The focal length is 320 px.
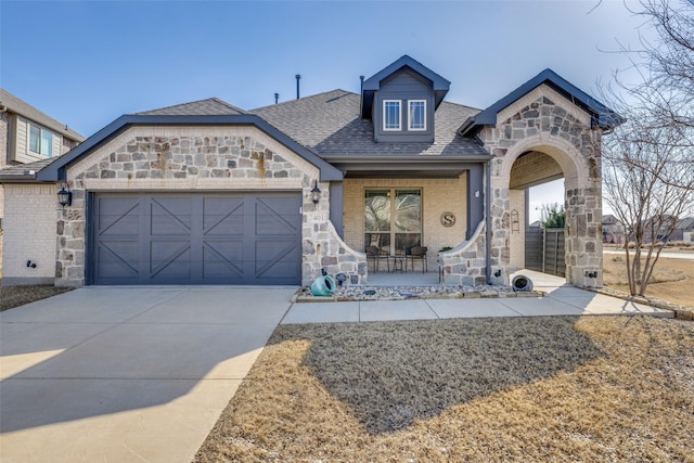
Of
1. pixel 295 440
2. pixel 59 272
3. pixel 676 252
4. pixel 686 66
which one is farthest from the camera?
pixel 676 252

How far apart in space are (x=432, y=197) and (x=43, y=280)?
36.8ft

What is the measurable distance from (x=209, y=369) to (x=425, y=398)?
230 cm

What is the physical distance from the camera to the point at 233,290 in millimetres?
7629

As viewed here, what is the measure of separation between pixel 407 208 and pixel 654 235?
20.5 feet

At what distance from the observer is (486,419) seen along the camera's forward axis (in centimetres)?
255

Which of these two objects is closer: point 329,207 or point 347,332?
point 347,332

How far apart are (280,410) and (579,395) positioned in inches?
106

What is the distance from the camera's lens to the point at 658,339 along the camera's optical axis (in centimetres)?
434

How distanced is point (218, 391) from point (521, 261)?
1164 centimetres

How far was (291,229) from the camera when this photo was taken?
8.12 meters

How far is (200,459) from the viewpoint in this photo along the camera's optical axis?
2145 millimetres

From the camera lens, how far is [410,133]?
886 centimetres

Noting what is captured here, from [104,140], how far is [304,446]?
872cm

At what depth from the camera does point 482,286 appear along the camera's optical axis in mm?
7703

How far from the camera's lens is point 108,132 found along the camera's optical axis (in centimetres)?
771

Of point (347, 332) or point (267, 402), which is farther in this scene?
point (347, 332)

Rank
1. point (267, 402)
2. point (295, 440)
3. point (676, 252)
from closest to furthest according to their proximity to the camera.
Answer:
point (295, 440)
point (267, 402)
point (676, 252)

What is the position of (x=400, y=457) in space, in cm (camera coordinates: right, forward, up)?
(36, 214, -150)

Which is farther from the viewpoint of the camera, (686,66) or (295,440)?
(686,66)

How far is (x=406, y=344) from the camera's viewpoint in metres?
4.17

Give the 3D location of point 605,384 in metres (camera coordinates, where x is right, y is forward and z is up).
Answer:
(2.52, 3.13, -1.49)

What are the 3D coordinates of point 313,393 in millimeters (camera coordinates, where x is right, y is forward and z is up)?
(-304, 2953, -1484)
